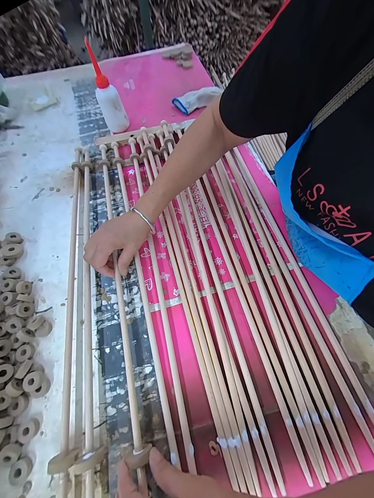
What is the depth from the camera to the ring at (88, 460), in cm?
24.7
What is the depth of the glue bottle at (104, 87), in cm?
48.5
